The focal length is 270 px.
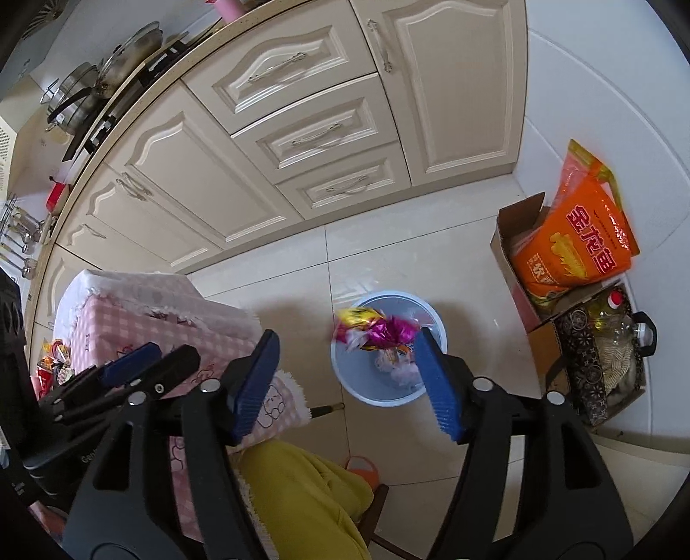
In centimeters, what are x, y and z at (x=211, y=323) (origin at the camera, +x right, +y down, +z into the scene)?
(-22.0, 9.4, 38.5)

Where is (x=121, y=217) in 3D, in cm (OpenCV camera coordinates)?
(-87.8, -18.7, 74.8)

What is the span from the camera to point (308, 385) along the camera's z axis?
814 millimetres

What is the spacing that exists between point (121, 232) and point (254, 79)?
87.8 centimetres

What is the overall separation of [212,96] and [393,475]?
112.9cm

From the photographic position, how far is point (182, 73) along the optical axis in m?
0.390

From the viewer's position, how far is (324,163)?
0.738 m

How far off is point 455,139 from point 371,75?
0.337 meters

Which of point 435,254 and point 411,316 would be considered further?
point 435,254

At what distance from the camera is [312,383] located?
0.812 m

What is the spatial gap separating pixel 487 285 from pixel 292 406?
2.151 feet

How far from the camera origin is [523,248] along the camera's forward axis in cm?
60.2

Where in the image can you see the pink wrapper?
(377, 331)

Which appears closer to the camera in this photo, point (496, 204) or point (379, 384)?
point (379, 384)

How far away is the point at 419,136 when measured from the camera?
675 millimetres

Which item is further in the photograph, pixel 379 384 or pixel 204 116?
pixel 379 384

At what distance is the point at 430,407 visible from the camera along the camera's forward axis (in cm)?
66.3

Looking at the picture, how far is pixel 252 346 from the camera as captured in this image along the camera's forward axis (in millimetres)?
447
